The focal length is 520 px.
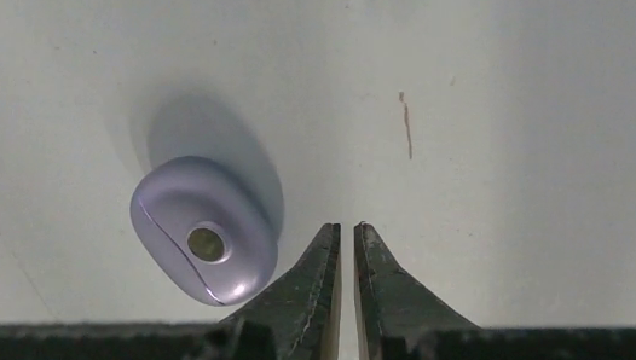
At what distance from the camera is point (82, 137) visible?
0.22 meters

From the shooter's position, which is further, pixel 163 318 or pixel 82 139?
pixel 163 318

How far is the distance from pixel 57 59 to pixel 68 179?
0.05m

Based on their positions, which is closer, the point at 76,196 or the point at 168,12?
the point at 168,12

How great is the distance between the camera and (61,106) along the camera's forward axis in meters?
0.22

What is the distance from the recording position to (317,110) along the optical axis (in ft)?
0.63

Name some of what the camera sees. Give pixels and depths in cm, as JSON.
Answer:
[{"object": "closed purple case", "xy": [204, 231], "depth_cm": 19.9}]

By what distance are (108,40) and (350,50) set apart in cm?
9.3

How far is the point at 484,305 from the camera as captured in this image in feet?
0.69

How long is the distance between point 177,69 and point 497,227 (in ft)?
0.44

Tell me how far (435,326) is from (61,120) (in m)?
0.20

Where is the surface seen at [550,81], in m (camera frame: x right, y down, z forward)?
(0.077, -0.033, 0.167)

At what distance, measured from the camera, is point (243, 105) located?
7.80 inches

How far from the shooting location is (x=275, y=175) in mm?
208

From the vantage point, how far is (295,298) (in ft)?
0.30

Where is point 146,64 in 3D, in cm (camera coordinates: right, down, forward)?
(-6.5, -4.4, 20.1)

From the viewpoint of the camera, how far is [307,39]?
0.594ft

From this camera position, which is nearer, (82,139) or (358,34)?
(358,34)
